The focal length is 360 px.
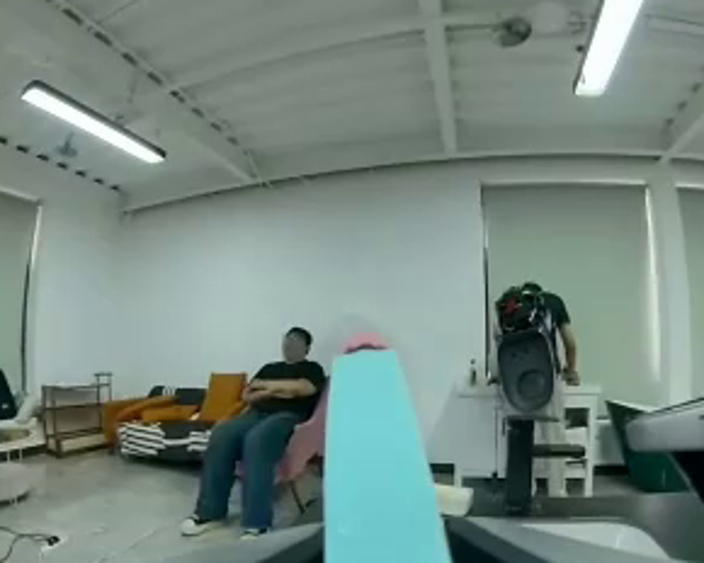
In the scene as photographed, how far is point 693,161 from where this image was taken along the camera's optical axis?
2610 mm

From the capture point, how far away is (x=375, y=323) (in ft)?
10.44

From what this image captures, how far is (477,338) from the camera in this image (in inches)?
114.16

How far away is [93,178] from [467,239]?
13.481ft

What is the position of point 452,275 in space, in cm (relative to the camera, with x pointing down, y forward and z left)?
(-6.5, 307.8, -86.0)

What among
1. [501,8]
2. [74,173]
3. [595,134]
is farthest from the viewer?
[74,173]

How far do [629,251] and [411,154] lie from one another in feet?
7.07

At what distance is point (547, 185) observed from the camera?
307.7 centimetres

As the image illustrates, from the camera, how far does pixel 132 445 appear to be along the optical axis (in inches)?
116.29

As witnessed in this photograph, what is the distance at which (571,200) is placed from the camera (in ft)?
9.83

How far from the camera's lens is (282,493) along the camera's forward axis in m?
2.33

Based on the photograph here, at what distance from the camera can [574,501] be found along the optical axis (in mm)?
570

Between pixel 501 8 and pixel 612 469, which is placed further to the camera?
pixel 612 469

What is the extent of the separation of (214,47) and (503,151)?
232.2 cm

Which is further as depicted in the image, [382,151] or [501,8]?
[382,151]

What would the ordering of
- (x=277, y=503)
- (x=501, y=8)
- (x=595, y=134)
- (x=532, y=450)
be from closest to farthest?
1. (x=532, y=450)
2. (x=501, y=8)
3. (x=277, y=503)
4. (x=595, y=134)

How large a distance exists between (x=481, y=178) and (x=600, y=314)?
5.296 feet

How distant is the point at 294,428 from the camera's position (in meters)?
2.13

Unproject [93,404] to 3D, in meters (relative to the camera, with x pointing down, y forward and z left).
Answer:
(1.245, 3.524, 2.899)

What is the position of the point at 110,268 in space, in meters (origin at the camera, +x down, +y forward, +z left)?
(-0.237, 4.151, 2.933)

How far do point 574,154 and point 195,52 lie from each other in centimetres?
310.2

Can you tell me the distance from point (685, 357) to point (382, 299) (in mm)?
2741
